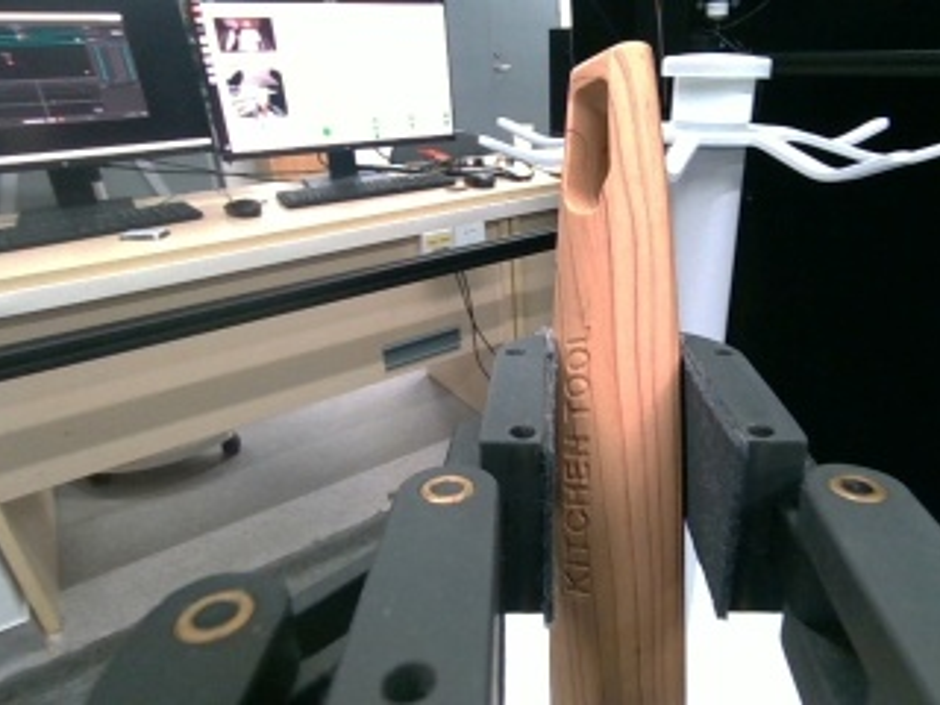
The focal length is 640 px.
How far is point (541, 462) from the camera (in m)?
0.076
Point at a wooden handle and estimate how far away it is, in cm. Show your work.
Pixel: (618, 594)
Edges: (559, 373), (677, 373)
Apparent size = 677 - 559 = 118 px
Physical size ≈ 1.7 cm
Depth = focal length × physical size / apparent size = 640 × 1.7 / 118 = 9.2 cm
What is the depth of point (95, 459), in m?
1.294
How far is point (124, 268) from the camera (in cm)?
117.9
